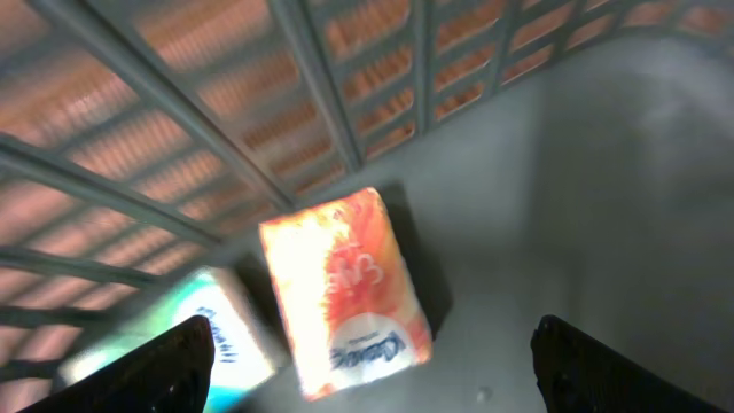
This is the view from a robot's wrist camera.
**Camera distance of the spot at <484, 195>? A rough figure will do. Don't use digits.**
eighteen centimetres

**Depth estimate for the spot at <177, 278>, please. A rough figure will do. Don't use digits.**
seventeen centimetres

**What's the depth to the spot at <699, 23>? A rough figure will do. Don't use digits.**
seventeen centimetres

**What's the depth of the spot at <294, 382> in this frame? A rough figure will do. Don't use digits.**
seventeen centimetres

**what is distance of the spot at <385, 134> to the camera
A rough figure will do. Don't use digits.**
sixteen centimetres

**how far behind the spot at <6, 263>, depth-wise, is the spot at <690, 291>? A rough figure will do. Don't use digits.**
five centimetres

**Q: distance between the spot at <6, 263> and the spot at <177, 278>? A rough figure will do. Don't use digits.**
seven centimetres

